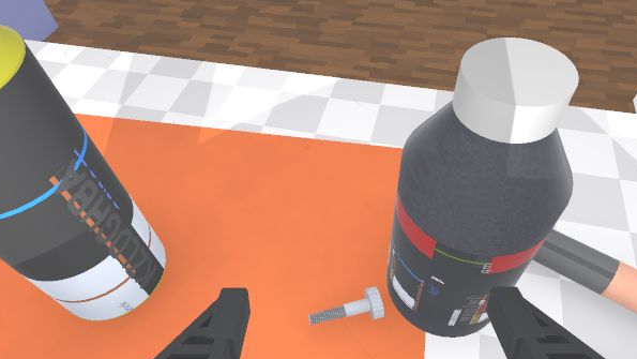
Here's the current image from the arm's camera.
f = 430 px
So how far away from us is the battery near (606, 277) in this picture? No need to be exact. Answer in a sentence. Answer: From where the picture was taken, the battery near (606, 277) is about 0.19 meters away.
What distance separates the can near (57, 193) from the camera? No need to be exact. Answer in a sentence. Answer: The distance between the lens and the can near (57, 193) is 0.15 meters.
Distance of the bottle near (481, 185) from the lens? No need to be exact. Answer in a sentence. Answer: In camera coordinates, the bottle near (481, 185) has a depth of 0.12 meters.
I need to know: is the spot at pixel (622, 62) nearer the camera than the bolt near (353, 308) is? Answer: Nope
